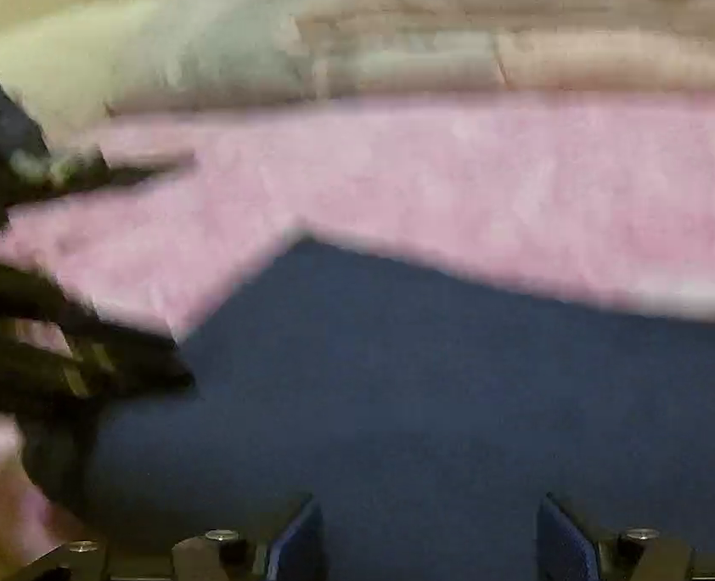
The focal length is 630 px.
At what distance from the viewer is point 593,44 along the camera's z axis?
704 millimetres

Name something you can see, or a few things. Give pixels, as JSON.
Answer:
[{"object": "garment", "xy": [508, 409]}]

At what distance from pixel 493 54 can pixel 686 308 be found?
52.6cm

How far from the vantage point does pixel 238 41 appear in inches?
38.95

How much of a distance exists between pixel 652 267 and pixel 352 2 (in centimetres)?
67.9

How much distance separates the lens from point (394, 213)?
0.535m

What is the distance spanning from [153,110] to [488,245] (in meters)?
0.857

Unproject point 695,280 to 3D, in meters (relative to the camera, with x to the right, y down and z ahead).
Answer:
(0.219, -0.010, 0.370)

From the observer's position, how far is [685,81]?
25.80 inches

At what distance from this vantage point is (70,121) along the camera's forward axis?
42.78 inches

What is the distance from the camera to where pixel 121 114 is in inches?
44.33

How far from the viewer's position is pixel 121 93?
1.101 m

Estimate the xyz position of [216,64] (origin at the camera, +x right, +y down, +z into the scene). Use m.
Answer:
(-0.245, -0.386, 1.009)

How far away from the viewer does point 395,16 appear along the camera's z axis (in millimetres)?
854

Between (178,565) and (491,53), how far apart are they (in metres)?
0.793
